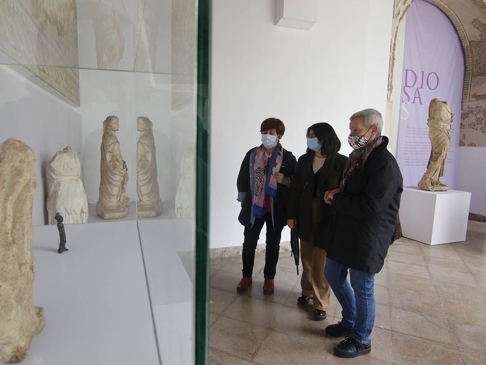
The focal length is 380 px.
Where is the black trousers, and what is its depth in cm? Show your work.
Pixel: (269, 247)
Edges: (251, 276), (266, 213)
Size in the image = √((266 - 251)² + (276 - 213)²) = 65 px
Physical size ≈ 60.6 cm
Distance = focal length · physical size / size in the image = 380 · 60.6 / 65 = 354.3 cm
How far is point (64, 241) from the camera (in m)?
1.002
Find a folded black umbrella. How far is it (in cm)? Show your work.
Pixel: (295, 247)
Edges: (293, 228), (297, 275)
Size in the image = √((297 - 293)² + (275 - 228)²) = 47 px
Physical size ≈ 41.7 cm
Distance = focal length · physical size / size in the image = 380 · 41.7 / 47 = 337.1 cm
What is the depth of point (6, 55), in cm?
88.1
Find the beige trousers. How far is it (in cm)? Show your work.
Pixel: (314, 275)
Edges: (307, 242), (321, 310)
Size in the image = √((321 - 307)² + (310 - 242)²) = 69 px
Physical size ≈ 57.5 cm
Distance = focal length · physical size / size in the image = 380 · 57.5 / 69 = 316.7 cm
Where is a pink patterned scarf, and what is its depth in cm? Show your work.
Pixel: (263, 179)
Edges: (257, 217), (278, 144)
Size in the image = √((278 - 257)² + (217 - 144)²) = 76 px
Physical size ≈ 67.6 cm
Distance = focal length · physical size / size in the image = 380 · 67.6 / 76 = 338.0 cm
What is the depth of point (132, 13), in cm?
99.2
